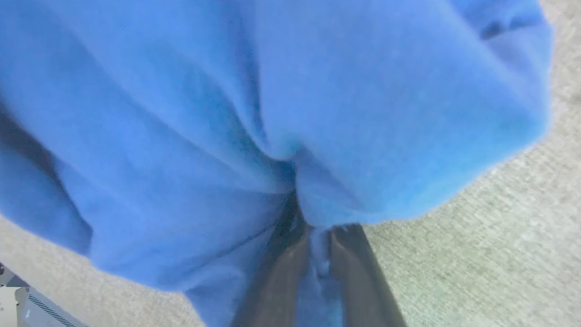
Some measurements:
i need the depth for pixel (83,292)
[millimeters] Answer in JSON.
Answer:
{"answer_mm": 135}
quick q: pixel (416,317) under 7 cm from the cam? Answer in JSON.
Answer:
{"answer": false}
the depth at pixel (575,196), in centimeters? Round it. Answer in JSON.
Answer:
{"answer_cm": 7}
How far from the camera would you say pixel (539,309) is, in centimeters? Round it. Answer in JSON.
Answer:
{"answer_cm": 8}
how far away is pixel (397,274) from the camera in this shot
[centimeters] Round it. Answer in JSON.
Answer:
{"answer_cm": 9}
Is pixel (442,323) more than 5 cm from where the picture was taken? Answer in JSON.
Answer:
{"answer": true}
